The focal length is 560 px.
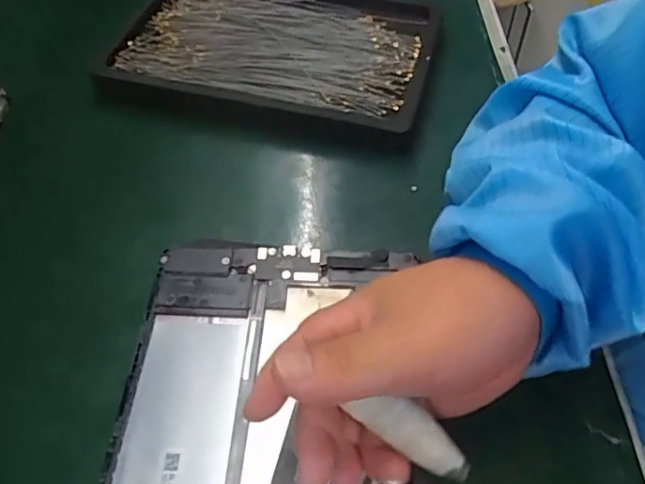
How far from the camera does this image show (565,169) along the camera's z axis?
23.1 cm

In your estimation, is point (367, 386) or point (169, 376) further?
point (169, 376)

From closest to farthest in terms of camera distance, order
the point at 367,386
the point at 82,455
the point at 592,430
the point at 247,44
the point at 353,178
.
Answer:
the point at 367,386
the point at 592,430
the point at 353,178
the point at 247,44
the point at 82,455

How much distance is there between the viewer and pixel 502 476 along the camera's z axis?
0.911 feet

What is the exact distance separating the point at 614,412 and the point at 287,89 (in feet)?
0.943

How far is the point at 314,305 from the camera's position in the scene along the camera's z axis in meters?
0.309

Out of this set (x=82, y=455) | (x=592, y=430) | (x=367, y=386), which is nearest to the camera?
(x=367, y=386)

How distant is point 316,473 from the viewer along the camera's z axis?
206 mm

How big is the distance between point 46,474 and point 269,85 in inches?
14.45

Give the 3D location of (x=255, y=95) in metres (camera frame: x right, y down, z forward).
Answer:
(-0.048, -0.106, 0.401)

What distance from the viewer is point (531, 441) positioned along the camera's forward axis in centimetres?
28.5

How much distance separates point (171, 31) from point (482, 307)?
0.350 metres

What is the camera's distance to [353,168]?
378 millimetres

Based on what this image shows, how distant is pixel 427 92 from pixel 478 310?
9.24 inches

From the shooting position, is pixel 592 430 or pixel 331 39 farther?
pixel 331 39

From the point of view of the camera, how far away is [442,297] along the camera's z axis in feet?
0.703

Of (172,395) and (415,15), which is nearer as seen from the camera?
(172,395)

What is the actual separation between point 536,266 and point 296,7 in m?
0.339

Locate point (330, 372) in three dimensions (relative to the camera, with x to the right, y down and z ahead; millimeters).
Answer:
(3, 44, 192)

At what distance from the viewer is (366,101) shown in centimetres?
39.9

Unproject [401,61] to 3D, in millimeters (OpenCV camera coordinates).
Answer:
(60, -136, 417)

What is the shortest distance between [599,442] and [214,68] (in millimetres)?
348

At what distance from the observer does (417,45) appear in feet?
1.409
